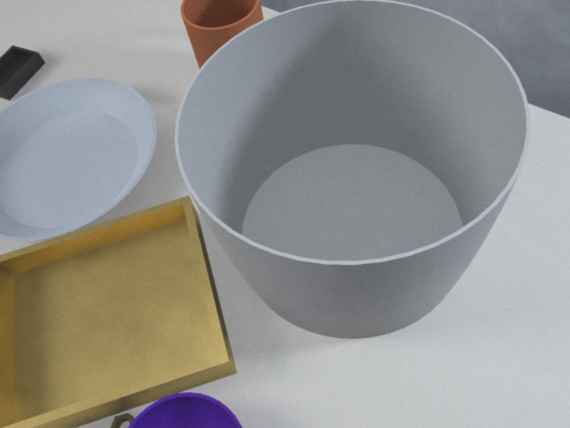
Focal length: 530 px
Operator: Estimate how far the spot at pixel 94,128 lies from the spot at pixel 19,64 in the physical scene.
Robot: 186mm
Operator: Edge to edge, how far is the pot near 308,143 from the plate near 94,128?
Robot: 106mm
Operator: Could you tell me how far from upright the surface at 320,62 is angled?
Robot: 4°
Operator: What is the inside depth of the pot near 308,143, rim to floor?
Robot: 171mm
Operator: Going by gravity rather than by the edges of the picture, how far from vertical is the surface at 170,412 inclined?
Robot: 35°
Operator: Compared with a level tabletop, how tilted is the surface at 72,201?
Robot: 0°
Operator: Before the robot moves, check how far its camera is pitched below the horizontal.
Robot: 57°
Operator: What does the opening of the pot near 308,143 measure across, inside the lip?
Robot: 246mm
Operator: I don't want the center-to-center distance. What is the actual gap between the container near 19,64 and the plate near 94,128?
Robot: 48mm
